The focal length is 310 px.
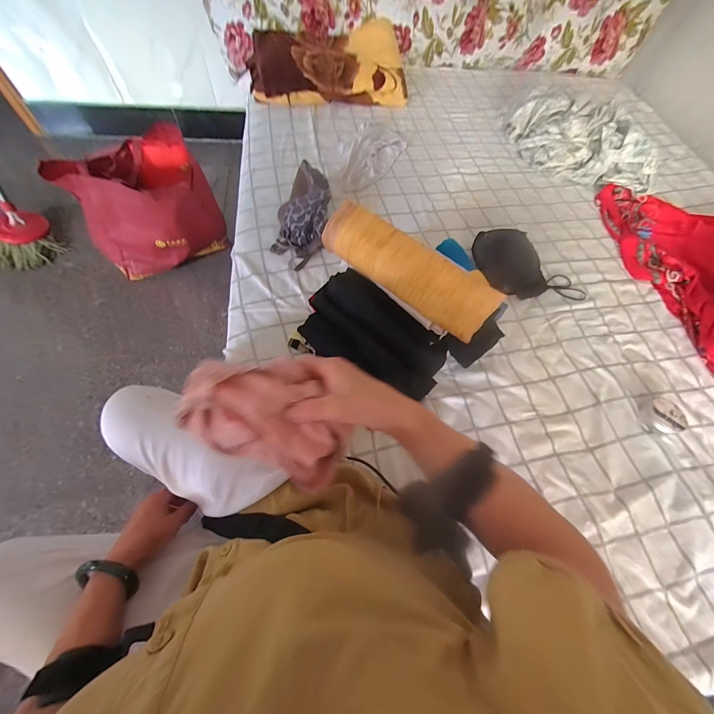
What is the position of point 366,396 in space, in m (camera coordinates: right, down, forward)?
(0.009, 0.038, 0.298)

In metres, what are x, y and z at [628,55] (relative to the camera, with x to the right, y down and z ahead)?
(1.113, -1.236, 1.253)

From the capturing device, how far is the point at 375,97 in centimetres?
102.2

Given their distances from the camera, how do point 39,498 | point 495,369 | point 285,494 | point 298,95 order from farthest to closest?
point 298,95
point 39,498
point 495,369
point 285,494

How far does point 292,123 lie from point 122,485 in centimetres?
117.1

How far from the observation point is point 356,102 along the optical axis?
40.03 inches

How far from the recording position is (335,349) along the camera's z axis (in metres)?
0.54

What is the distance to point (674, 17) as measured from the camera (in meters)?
1.32

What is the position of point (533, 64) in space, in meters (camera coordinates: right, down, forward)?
(0.724, -1.202, 1.254)

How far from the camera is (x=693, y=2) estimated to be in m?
1.27

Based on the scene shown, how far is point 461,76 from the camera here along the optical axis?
47.48 inches

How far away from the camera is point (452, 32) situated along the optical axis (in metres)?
1.12

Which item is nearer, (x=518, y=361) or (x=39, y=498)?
(x=518, y=361)

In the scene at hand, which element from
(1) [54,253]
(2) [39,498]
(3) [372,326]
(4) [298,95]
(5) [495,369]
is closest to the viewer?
(3) [372,326]

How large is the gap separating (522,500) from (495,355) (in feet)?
1.40

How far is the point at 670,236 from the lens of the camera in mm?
823

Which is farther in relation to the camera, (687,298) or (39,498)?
(39,498)

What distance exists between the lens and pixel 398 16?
42.05 inches

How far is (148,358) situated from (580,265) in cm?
130.2

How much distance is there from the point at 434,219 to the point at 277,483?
740mm

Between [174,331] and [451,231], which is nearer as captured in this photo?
[451,231]

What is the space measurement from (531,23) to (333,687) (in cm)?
184.8

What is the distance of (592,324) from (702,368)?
22.9 cm
